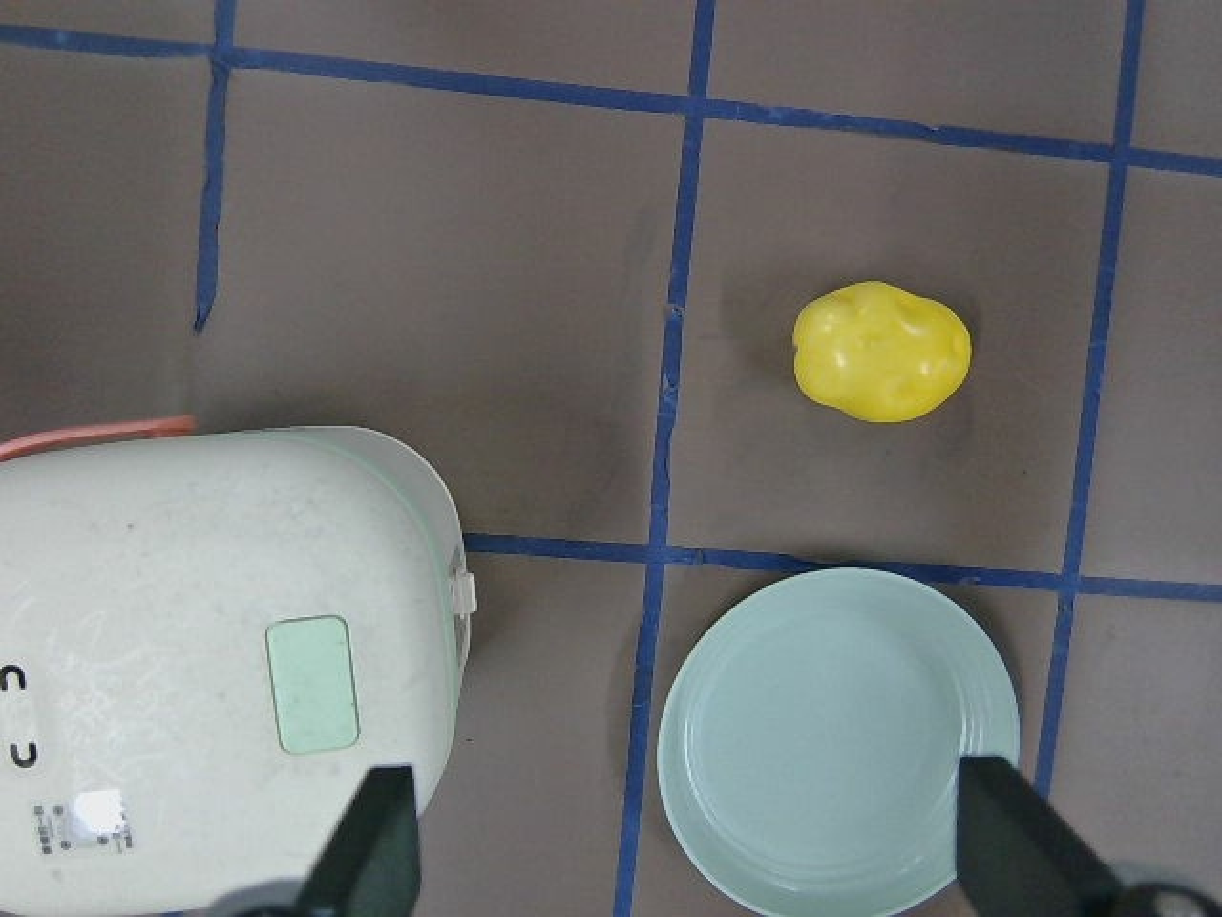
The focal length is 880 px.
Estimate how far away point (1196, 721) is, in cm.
51.4
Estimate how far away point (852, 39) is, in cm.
47.2
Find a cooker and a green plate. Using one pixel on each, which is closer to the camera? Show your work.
Cooker: at (210, 650), depth: about 28.9 cm
Green plate: at (839, 746), depth: about 49.2 cm
Depths: 28.9 < 49.2
Answer: cooker
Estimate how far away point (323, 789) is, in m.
0.296
